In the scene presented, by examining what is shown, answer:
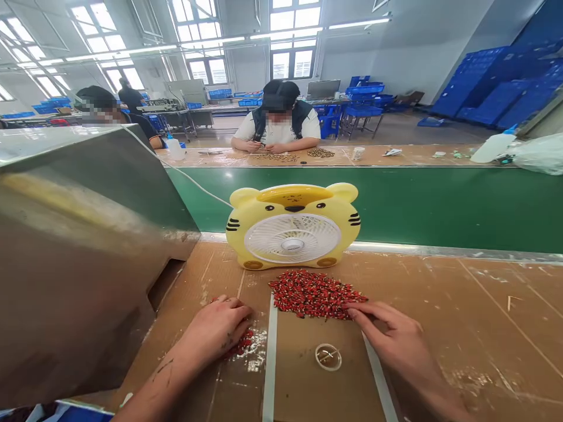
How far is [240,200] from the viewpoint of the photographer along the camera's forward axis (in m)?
0.295

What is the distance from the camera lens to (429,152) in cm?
115.9

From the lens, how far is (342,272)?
462 mm

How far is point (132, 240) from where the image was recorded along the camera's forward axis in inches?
10.80

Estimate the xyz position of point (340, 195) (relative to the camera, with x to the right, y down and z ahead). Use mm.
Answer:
(91, -32, 305)

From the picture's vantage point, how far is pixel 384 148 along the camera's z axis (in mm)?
1203

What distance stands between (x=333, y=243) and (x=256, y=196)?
202mm

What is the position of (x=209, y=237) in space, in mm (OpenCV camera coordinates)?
(-225, 108, 548)

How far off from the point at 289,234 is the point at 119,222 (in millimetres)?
280

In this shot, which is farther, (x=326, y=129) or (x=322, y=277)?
(x=326, y=129)

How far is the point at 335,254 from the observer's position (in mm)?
422

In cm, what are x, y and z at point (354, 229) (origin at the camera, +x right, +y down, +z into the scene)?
(13.3, 4.4, 36.4)

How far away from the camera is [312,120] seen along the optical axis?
1.206 metres

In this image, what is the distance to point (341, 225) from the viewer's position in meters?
0.346

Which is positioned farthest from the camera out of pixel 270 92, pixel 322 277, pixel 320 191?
pixel 270 92

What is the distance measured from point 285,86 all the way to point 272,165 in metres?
0.541

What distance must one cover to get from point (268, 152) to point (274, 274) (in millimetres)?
968

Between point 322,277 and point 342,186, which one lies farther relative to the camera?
point 322,277

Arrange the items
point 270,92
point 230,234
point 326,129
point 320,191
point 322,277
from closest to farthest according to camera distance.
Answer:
1. point 320,191
2. point 230,234
3. point 322,277
4. point 270,92
5. point 326,129

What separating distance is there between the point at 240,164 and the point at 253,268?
0.822m

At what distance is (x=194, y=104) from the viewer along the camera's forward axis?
11.384 ft

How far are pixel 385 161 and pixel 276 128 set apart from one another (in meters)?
0.749
